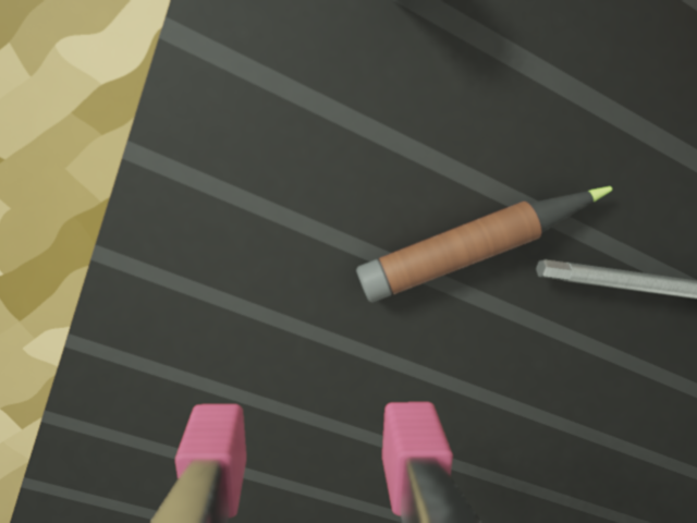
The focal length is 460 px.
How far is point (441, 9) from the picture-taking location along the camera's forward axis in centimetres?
14.7

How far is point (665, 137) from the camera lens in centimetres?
17.4

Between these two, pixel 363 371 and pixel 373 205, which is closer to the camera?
pixel 373 205

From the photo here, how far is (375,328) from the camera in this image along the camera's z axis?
7.48 inches

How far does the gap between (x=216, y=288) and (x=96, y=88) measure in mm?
79

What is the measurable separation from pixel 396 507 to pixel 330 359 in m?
0.107

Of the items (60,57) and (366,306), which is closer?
(60,57)

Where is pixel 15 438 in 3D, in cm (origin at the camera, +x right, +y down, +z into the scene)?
(-14.4, 7.7, 18.9)

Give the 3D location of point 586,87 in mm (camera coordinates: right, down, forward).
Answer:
(81, -59, 163)

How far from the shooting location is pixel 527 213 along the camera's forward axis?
16.5 cm

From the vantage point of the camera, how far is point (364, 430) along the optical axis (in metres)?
0.211

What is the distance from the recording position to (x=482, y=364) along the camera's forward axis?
0.204m

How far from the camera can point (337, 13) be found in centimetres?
14.4

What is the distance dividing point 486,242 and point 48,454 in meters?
0.205

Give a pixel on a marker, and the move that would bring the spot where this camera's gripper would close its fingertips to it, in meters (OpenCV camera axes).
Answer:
[468, 244], offset (0.050, -0.043, 0.067)

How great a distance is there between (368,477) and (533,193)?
5.90 inches

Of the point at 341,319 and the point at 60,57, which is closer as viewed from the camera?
the point at 60,57

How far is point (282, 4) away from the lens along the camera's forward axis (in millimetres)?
141
